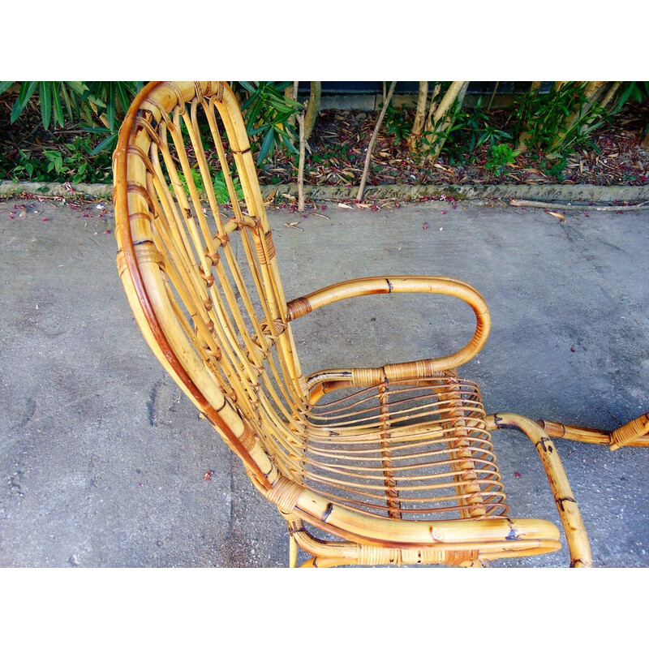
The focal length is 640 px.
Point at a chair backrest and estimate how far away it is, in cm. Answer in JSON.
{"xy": [208, 269], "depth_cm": 105.5}
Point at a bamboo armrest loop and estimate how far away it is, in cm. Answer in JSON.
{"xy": [405, 288], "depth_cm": 130.5}
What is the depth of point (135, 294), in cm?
79.4
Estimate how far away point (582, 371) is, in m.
1.934
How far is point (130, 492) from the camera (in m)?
1.579
